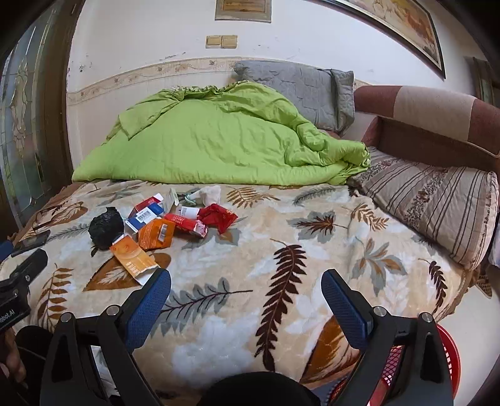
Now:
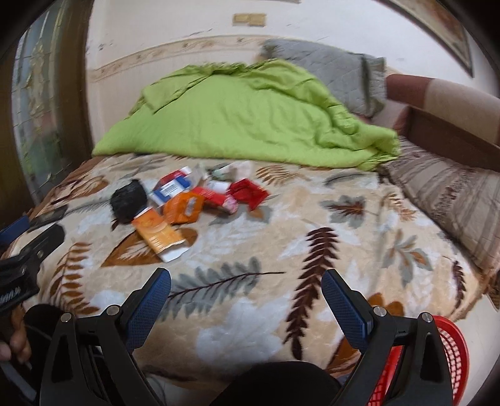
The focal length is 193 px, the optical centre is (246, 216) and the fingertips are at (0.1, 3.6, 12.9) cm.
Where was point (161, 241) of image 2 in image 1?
[136, 266]
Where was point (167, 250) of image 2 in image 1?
[142, 275]
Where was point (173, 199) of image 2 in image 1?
[147, 225]
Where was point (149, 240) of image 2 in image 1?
[126, 266]
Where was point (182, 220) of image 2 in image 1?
[155, 245]
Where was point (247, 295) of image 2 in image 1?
[216, 313]
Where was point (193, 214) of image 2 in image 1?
[166, 239]
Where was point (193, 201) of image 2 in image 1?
[166, 228]
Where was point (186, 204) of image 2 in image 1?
[159, 230]
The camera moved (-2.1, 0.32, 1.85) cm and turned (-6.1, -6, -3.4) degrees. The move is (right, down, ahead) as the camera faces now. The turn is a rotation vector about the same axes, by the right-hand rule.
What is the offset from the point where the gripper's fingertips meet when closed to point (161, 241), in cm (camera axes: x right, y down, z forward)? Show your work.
In image 1: (136, 266)
Lens distortion: too large to triangulate
Estimated depth ≈ 26.0 cm
Right of the camera ≈ -12.5 cm
Down from the camera ≈ 3.7 cm
From the fingertips = (right, down, depth) − fingertips = (-12.5, 3.7, 26.0) − (0.1, 3.6, 12.9) = (-12.6, 0.1, 13.1) cm
Between the fingers? no
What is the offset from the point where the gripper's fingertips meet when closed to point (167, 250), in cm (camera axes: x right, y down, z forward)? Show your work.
In image 1: (142, 275)
Lens distortion: too large to triangulate
Estimated depth ≈ 25.8 cm
Right of the camera ≈ -11.4 cm
Down from the camera ≈ 5.0 cm
From the fingertips = (right, down, depth) − fingertips = (-11.4, 5.0, 25.8) − (0.1, 3.6, 12.9) = (-11.5, 1.4, 12.9) cm
Between the fingers? no
